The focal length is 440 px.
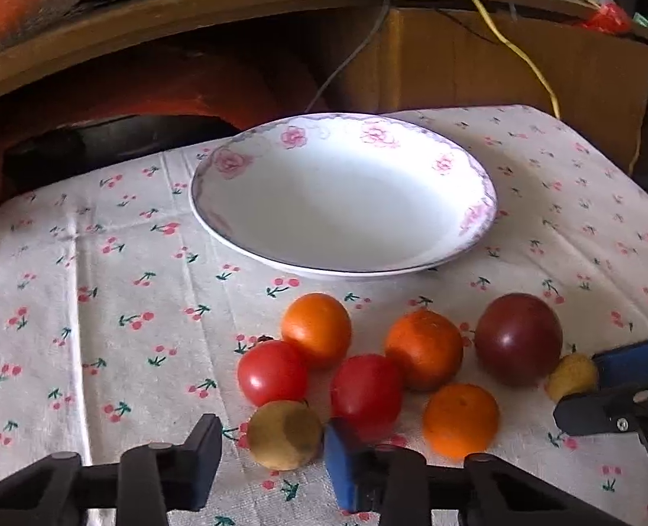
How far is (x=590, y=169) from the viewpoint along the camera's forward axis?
13.30 inches

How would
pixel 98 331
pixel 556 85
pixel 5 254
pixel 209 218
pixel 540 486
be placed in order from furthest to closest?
pixel 556 85 → pixel 5 254 → pixel 209 218 → pixel 98 331 → pixel 540 486

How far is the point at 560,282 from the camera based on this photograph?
0.24 m

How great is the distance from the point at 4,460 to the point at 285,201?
222 millimetres

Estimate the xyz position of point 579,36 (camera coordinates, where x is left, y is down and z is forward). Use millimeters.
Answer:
(-298, -267, 393)

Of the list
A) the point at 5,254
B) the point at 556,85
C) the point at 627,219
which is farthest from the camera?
the point at 556,85

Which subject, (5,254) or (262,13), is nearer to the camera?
(5,254)

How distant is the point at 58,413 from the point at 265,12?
0.998ft

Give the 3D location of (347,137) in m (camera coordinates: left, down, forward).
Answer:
(-0.020, -0.096, 0.328)

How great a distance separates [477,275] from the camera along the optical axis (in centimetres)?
24.4

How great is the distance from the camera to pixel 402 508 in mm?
71

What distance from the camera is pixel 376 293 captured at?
234 mm

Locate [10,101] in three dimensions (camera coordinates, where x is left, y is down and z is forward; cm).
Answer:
(31.3, -18.2, 34.8)

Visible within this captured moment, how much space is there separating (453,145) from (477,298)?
4.67 inches

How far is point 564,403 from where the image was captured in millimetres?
161

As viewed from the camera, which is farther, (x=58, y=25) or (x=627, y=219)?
(x=627, y=219)

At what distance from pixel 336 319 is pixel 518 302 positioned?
0.265ft

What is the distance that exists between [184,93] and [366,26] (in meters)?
0.19

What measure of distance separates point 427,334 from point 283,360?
2.38 inches

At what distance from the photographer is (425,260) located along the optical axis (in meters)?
0.23

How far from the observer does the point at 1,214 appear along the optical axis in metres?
0.29

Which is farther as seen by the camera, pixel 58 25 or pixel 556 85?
pixel 556 85

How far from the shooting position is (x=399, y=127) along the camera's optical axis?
31.8 centimetres
